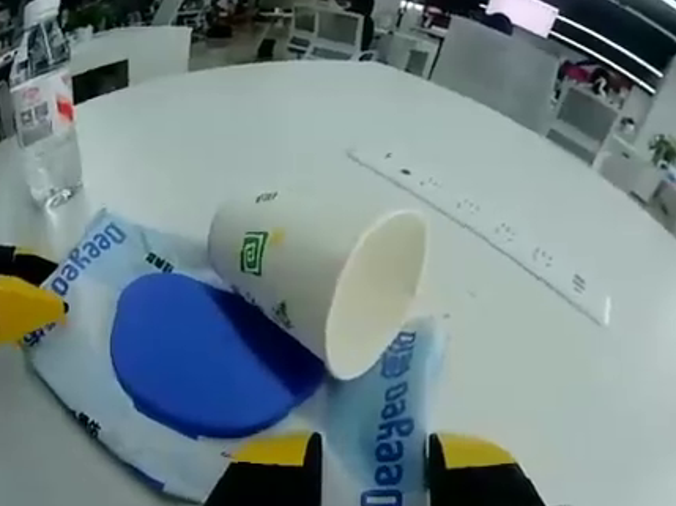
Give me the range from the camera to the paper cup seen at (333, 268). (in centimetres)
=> Close to 10.4 centimetres.
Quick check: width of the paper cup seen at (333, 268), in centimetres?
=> 5.3 centimetres, roughly.
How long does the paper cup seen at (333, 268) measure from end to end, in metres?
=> around 0.091 metres
